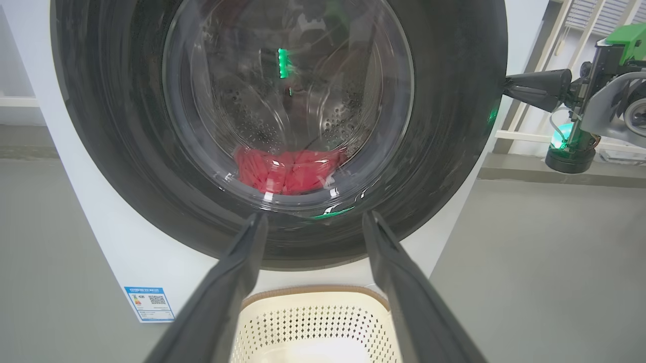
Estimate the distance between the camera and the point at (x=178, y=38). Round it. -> 11 inches
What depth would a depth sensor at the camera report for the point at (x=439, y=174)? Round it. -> 13 inches
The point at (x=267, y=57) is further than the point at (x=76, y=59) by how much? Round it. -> 4 inches
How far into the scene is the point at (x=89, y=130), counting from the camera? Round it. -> 10 inches
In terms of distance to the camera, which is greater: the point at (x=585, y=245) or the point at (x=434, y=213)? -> The point at (x=585, y=245)
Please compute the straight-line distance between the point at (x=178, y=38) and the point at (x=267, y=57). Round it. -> 4 inches
